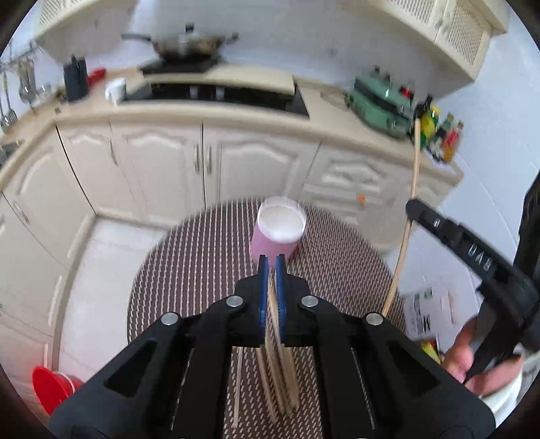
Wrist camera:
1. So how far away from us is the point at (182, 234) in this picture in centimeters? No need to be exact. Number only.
39
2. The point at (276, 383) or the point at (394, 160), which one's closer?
point at (276, 383)
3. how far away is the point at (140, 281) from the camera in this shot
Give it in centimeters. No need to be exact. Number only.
31
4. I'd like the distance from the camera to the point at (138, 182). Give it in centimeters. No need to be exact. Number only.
80
